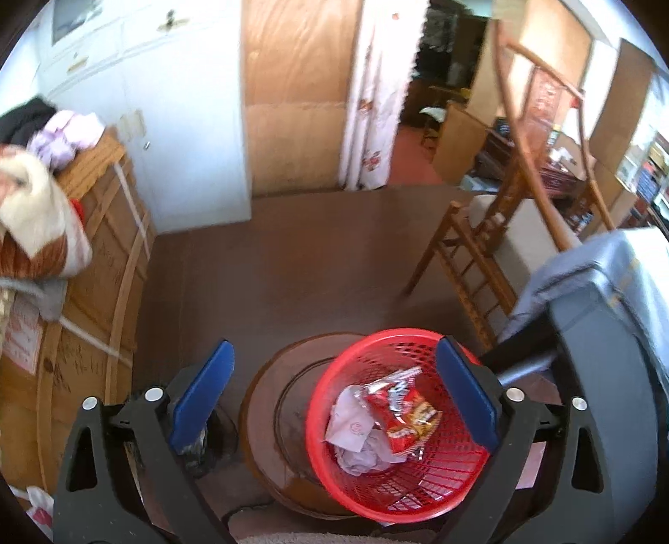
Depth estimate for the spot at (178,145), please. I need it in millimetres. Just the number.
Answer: 764
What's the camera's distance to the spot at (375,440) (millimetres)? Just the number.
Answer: 268
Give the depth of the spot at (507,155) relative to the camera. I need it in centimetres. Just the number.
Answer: 130.9
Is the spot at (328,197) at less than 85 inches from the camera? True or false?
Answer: True.
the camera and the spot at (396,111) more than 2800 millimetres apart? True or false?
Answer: False.
